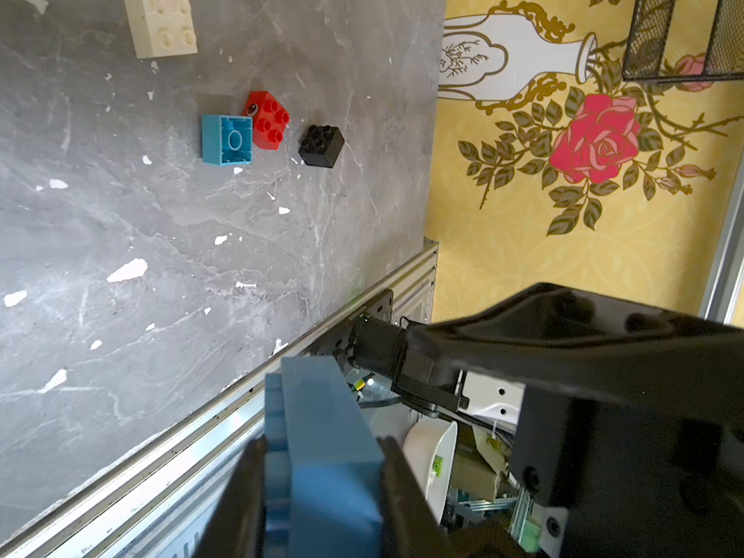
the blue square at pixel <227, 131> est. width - 1.4 inches.
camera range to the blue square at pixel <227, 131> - 11.2 inches.
